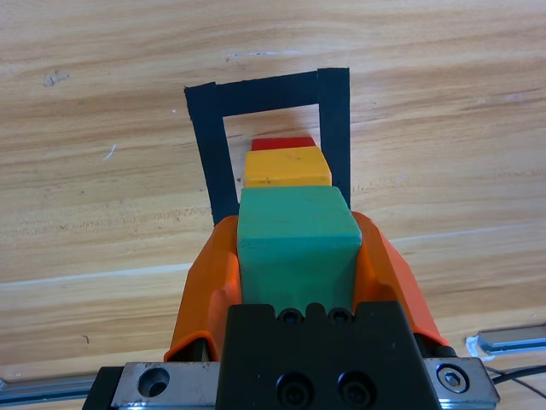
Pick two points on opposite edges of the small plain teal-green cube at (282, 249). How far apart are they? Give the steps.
Physical size ≈ 4.0 cm
Edges: (238, 251), (359, 247)
Size in the image = √((359 - 238)² + (251 - 247)²) = 121 px
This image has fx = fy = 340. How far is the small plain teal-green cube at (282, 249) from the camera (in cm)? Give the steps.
Depth = focal length · physical size / size in the image = 340 · 4.0 / 121 = 11.2 cm
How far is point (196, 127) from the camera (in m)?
0.219
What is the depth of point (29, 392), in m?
0.313
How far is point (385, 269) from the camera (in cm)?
10.0
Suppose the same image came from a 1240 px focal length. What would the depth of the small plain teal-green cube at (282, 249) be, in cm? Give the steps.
Depth = focal length · physical size / size in the image = 1240 · 4.0 / 121 = 41.0 cm
